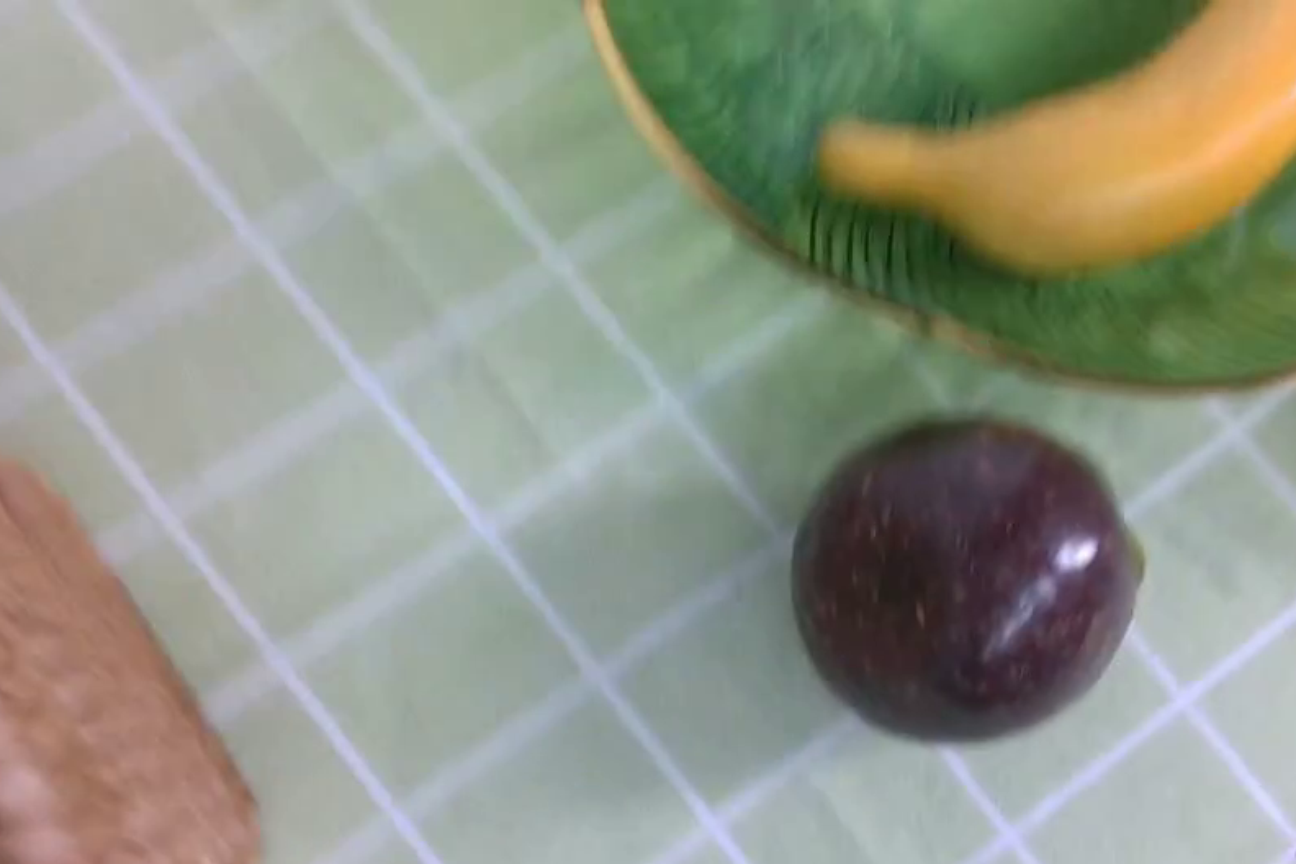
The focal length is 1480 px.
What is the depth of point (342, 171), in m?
0.321
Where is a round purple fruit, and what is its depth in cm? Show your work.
Pixel: (963, 571)
Opposite edges: (809, 658), (1114, 501)
Size in the image = √((1114 − 809)² + (658 − 501)²) = 343 px
Real size ≈ 6.1 cm
Depth = focal length × real size / size in the image = 1480 × 6.1 / 343 = 26.3 cm
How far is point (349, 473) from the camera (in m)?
0.305
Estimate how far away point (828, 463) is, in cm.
31.7
